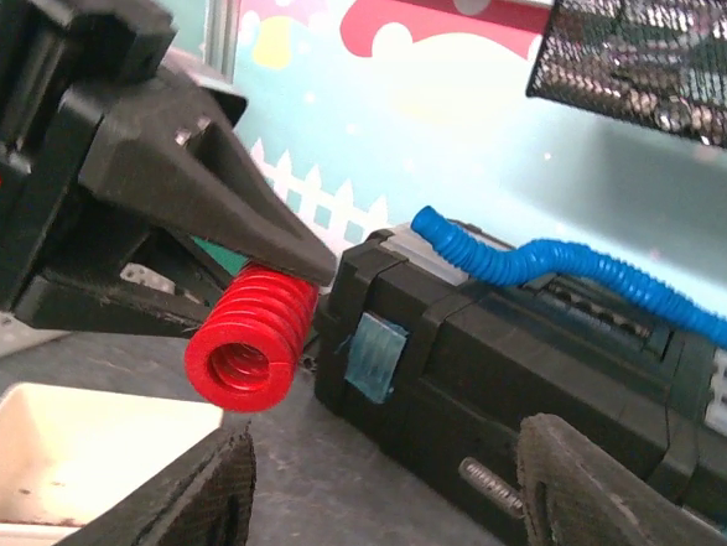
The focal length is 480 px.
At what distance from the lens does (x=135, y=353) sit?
490mm

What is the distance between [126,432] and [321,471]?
161 millimetres

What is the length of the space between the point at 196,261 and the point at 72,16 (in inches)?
3.65

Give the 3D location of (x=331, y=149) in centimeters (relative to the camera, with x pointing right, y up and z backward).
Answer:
(-4.3, 16.5, -64.7)

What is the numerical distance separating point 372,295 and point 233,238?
0.853 feet

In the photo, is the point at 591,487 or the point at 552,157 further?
the point at 552,157

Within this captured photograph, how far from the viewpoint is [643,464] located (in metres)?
0.289

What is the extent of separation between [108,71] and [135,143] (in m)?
0.025

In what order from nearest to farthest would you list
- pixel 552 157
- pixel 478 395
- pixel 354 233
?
pixel 478 395
pixel 552 157
pixel 354 233

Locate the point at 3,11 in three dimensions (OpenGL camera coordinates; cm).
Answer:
(-7.6, 5.5, -10.2)

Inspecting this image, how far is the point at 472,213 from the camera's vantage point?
0.551 metres

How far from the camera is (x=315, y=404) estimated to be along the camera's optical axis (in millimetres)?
486

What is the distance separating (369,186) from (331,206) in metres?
0.075

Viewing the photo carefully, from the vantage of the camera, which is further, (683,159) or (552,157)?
(552,157)

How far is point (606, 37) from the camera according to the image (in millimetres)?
294

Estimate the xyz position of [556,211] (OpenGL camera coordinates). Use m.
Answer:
(0.199, 0.064, -0.492)

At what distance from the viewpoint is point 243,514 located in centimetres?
8.8

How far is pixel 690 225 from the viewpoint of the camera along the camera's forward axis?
0.425 meters

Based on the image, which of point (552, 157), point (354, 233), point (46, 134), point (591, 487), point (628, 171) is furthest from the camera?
point (354, 233)

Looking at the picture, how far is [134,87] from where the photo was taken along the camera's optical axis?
0.125m

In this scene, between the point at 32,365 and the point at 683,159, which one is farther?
the point at 32,365

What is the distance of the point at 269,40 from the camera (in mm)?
644

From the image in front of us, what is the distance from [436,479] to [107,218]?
357 millimetres
